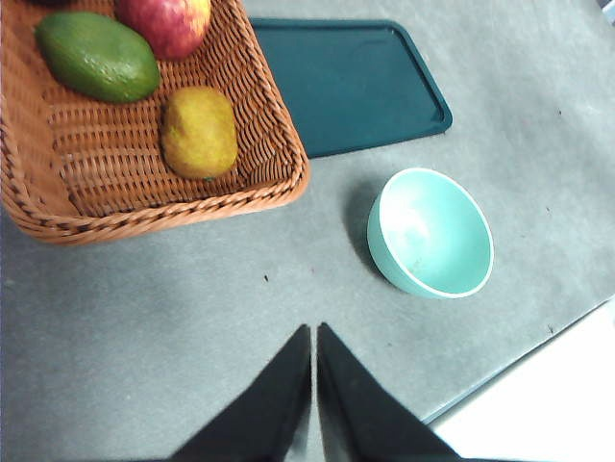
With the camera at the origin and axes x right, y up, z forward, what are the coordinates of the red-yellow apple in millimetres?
(-112, 157, 329)

